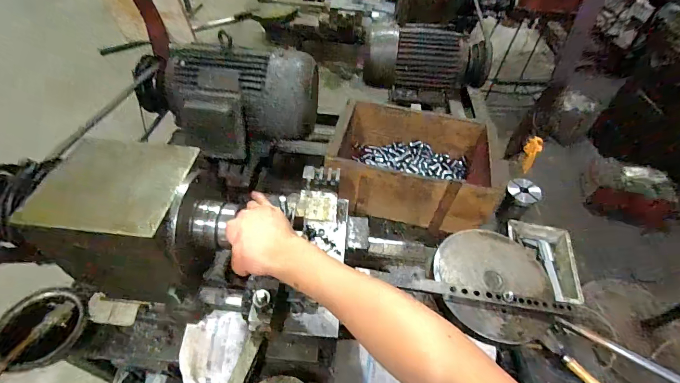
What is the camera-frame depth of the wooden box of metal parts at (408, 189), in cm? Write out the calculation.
Edges: (325, 156), (503, 193)
Physical size across the view ≈ 43.3 cm
Apparent size = √((503 − 325)² + (193 − 156)²) = 182 px
Focal length ≈ 330 px
Distance = focal length × physical size ÷ apparent size = 330 × 43.3 ÷ 182 = 78.5 cm
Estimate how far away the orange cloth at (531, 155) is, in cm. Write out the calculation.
Edges: (543, 139), (522, 172)
Physical size across the view ≈ 10.6 cm
Apparent size = √((543 − 522)² + (172 − 139)²) = 39 px
Distance = focal length × physical size ÷ apparent size = 330 × 10.6 ÷ 39 = 89.7 cm
